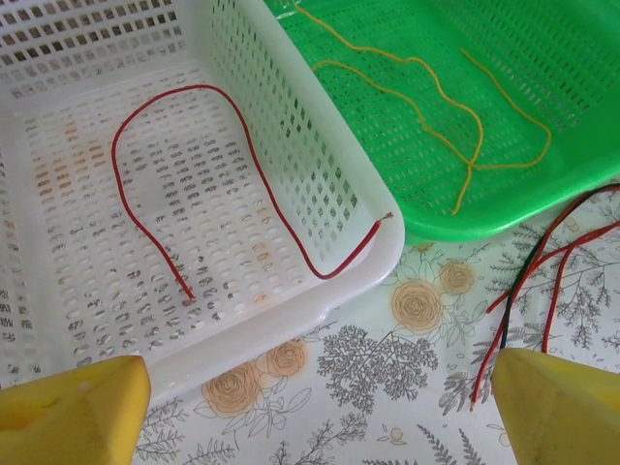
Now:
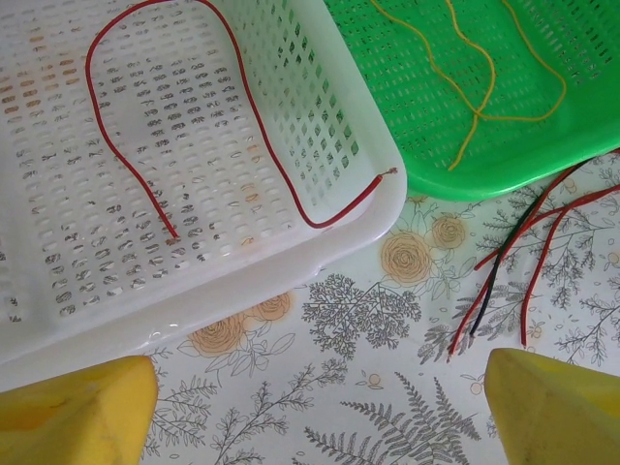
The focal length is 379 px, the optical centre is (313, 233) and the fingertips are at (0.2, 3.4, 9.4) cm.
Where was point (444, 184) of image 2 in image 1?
[441, 226]
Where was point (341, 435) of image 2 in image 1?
out of view
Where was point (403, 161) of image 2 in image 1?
[398, 205]
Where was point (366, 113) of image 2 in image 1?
[361, 168]
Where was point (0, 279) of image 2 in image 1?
[26, 346]
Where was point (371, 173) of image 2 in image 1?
[370, 220]
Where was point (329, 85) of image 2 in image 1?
[327, 147]
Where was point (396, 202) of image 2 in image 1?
[396, 244]
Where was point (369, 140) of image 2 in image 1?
[366, 191]
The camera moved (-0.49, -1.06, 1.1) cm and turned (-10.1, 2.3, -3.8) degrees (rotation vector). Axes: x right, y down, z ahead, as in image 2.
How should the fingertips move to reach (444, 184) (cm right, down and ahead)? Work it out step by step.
Match in image 1: (441, 226)
Lens distortion: small
Corrected for the turn = (441, 226) rotated by (10.1, -2.3, 3.8) degrees = (429, 167)
Parallax in y = 167 - 184 = -17 px
Pixels from centre = 167 - 233 = -66 px
Depth = (focal length * move down - pixels from centre * move ahead) / parallax = (379 * (-1.06) - (-66) * 1.1) / (-17) = (-401.74 - (-72.6)) / (-17) = -329.14 / (-17) = 19.4 cm
Right of the camera = (x - centre x) * depth / focal length = (444 - 313) * 19.4 / 379 = 6.7 cm
Down from the camera = (y - centre y) * depth / focal length = (184 - 233) * 19.4 / 379 = -2.5 cm
Offset = (right, down, depth) - fingertips = (6.7, -2.5, 19.4) - (0.2, 3.4, 9.4) = (6.5, -5.9, 10.0) cm
Between the fingers? no
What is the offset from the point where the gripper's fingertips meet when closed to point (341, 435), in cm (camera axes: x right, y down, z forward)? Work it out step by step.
Match in image 1: out of view, so can't triangulate
Depth ~ 24.9 cm
Right of the camera = (x - centre x) * depth / focal length = (341 - 313) * 24.9 / 379 = 1.8 cm
Down from the camera = (y - centre y) * depth / focal length = (435 - 233) * 24.9 / 379 = 13.3 cm
Offset = (right, down, depth) - fingertips = (1.8, 13.3, 24.9) - (0.2, 3.4, 9.4) = (1.6, 9.9, 15.5) cm
Between the fingers? no
